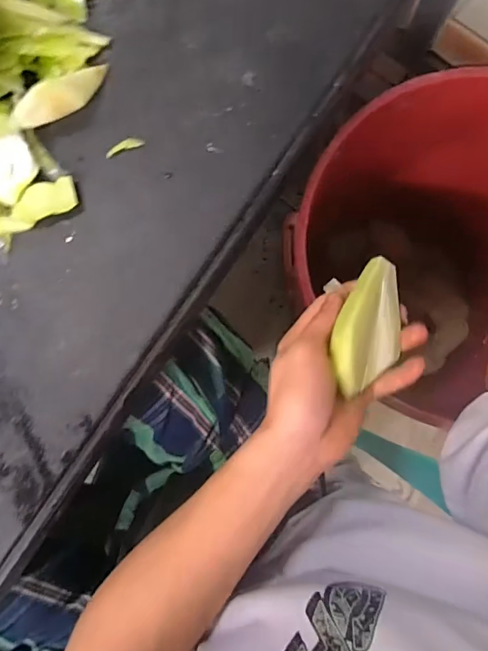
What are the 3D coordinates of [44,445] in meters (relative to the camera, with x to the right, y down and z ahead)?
(-0.145, 0.087, 0.323)

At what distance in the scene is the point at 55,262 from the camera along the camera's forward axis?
33.3 cm

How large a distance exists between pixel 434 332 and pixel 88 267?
833 mm

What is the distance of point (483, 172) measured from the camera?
72.6 cm

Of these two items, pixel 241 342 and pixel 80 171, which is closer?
pixel 80 171

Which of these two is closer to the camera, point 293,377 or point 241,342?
point 293,377

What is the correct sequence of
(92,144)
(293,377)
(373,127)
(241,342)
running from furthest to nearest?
(373,127), (241,342), (92,144), (293,377)

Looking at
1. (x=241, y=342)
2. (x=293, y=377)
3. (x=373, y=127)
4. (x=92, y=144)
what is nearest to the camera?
(x=293, y=377)

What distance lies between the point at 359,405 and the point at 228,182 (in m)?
0.195

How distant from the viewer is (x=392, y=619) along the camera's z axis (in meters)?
0.241

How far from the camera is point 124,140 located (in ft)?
1.135

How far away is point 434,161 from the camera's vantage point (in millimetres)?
774

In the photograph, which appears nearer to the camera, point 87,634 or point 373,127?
point 87,634

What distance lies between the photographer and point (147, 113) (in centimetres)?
34.7

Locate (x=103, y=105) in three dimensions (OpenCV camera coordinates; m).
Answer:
(-0.111, -0.173, 0.350)

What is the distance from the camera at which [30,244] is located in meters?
0.337

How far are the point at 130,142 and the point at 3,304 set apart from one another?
0.515 feet

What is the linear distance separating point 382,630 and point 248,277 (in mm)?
906

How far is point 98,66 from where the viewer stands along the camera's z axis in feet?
1.135

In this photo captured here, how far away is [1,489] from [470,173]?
2.591 ft

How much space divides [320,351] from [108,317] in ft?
0.513

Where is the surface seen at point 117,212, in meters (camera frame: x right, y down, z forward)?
(-0.096, -0.086, 0.338)

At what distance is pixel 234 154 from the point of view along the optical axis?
13.31 inches
